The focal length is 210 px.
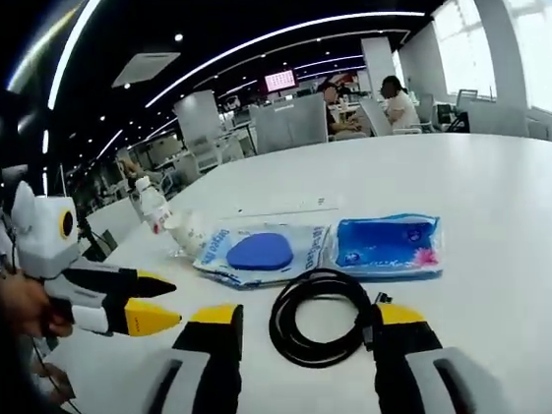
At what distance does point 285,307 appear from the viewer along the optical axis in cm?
22.0

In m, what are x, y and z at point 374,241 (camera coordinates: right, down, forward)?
(0.125, 0.044, 0.244)

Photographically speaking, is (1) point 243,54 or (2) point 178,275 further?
(1) point 243,54

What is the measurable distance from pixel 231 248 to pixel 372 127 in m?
1.489

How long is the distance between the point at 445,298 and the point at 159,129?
6938 millimetres

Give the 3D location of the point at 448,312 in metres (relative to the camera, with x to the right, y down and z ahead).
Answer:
(0.177, 0.113, 0.142)

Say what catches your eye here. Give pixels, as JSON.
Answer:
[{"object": "cable", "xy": [320, 317]}]

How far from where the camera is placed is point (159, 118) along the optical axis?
5.258 metres

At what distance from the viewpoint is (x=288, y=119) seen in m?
1.088

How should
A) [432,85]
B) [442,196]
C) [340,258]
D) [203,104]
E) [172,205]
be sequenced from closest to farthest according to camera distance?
[340,258], [442,196], [172,205], [432,85], [203,104]

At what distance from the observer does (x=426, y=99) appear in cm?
195.5

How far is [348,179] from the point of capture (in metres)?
0.501

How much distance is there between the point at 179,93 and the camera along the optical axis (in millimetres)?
4971

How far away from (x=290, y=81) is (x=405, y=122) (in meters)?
2.004

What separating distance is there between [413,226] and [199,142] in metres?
3.622

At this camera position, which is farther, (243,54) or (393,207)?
(243,54)

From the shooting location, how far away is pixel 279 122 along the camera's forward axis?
3.677ft

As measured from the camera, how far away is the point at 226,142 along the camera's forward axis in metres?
3.502
